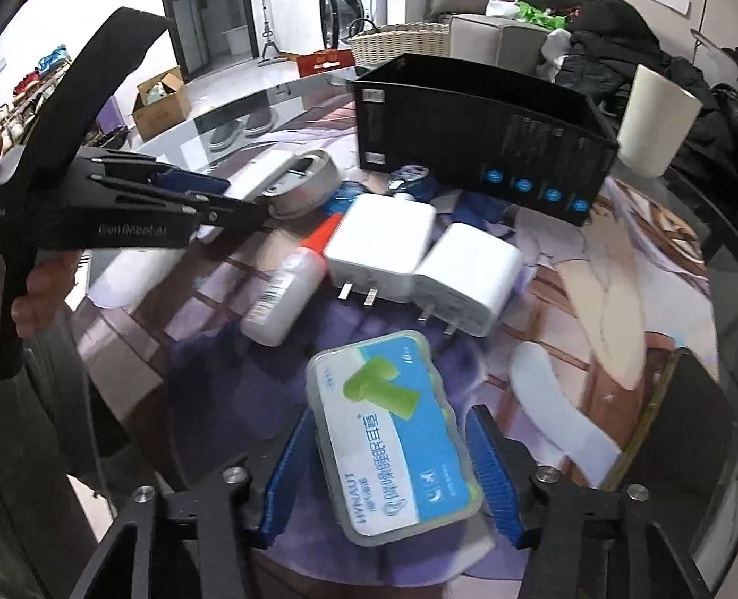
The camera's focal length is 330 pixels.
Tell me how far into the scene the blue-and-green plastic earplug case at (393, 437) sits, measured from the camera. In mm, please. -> Approximately 109 mm.
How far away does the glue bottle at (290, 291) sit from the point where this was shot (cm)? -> Approximately 15.0 cm.
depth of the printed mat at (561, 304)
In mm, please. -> Approximately 161 mm.
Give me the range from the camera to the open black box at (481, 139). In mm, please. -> Approximately 182 mm.
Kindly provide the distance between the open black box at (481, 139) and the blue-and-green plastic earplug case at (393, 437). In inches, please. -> Approximately 7.1 in.
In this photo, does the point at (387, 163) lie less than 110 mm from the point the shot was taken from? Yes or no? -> No.
